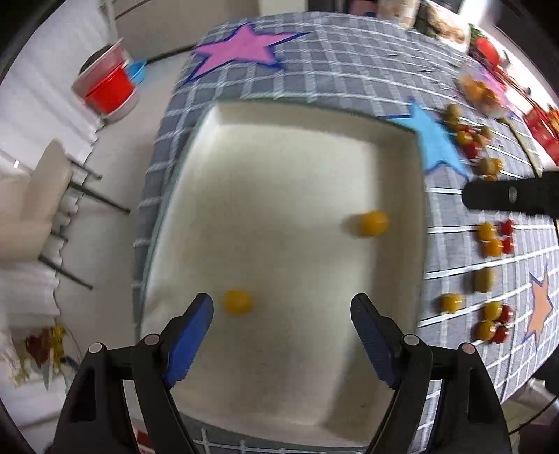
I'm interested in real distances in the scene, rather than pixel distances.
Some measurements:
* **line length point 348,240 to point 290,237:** 49 millimeters.
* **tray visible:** True.
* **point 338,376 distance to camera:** 149 millimeters.
